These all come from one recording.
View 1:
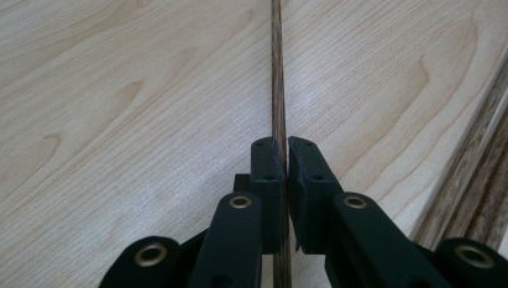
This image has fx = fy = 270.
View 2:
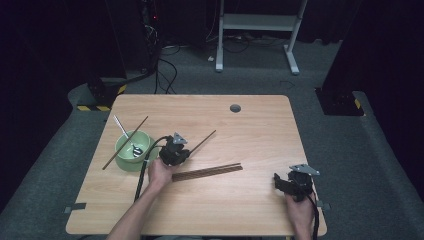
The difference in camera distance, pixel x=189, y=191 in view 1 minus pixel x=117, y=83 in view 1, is -0.026 m.
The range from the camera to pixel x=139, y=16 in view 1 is 0.173 m.
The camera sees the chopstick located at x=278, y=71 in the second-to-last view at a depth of 0.153 m.
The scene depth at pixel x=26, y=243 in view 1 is 0.118 m.
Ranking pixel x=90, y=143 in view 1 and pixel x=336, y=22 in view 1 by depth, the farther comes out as pixel x=336, y=22 in view 1.
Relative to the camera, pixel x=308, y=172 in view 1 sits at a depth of 0.082 m.
